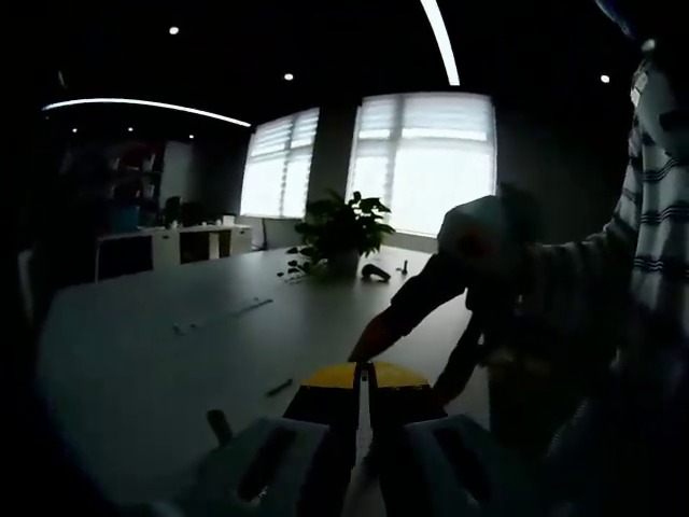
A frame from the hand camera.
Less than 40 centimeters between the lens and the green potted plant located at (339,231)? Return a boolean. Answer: False
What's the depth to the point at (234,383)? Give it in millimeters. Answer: Roughly 274 millimeters
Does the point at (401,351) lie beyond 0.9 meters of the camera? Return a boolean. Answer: False
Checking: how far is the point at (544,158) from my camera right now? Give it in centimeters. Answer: Roughly 168.1 centimeters
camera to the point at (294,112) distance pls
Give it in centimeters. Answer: Roughly 302.1 centimeters
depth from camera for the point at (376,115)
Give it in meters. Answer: Roughly 2.507 meters
